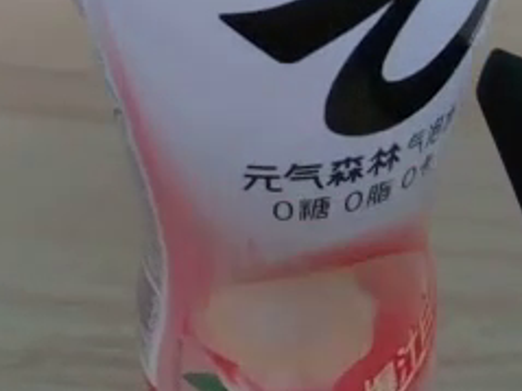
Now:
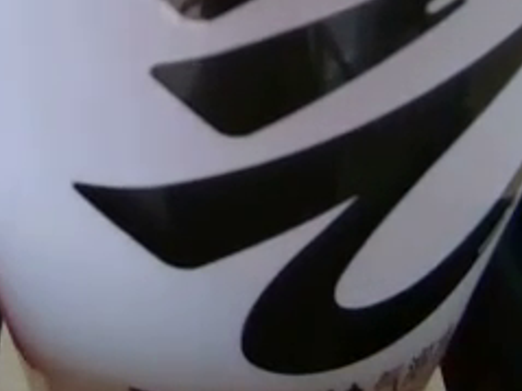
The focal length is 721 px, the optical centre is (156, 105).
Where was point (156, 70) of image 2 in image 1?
moved
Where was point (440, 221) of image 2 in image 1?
moved
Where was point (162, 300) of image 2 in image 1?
moved
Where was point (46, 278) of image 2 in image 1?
moved
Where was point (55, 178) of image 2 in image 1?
moved
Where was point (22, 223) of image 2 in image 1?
moved
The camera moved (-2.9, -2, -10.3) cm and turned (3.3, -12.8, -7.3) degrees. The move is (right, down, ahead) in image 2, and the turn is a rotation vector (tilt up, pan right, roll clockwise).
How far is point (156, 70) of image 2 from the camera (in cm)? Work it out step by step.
Match in image 1: it moved, so can't triangulate
Estimated depth ≈ 5.8 cm
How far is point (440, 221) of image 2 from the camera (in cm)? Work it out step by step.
Match in image 1: it moved, so can't triangulate
Estimated depth ≈ 6.9 cm
